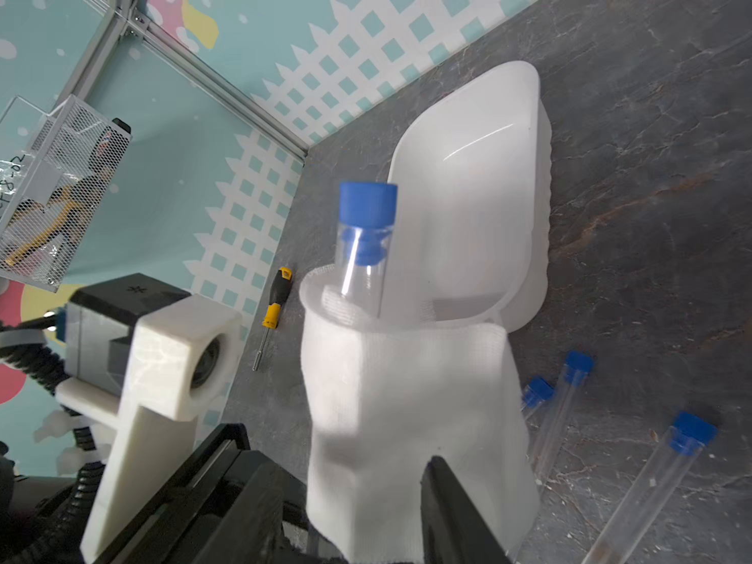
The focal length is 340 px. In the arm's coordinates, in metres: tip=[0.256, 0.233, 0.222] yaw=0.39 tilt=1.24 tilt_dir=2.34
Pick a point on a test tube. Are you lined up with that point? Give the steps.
Test tube: at (691, 432)
Where the gripper would land, going straight down: (353, 489)
Error right in the picture ≈ 0.064 m
Error up in the picture ≈ 0.039 m
Picture right, in the arm's axes = (cos(yaw), sin(yaw)) = (cos(0.39), sin(0.39)) = (0.925, 0.380)
Picture up, in the arm's axes = (-sin(yaw), cos(yaw)) = (-0.380, 0.925)
Move = error right · picture right + error up · picture up = 0.064 · (0.925, 0.380) + 0.039 · (-0.380, 0.925) = (0.044, 0.060) m
Goal = tip + move = (0.256, 0.233) + (0.044, 0.060) = (0.300, 0.293) m
Length of the move = √(0.044² + 0.060²) = 0.074 m
Lined up (within 0.02 m)? 0.074 ≥ 0.02, so no
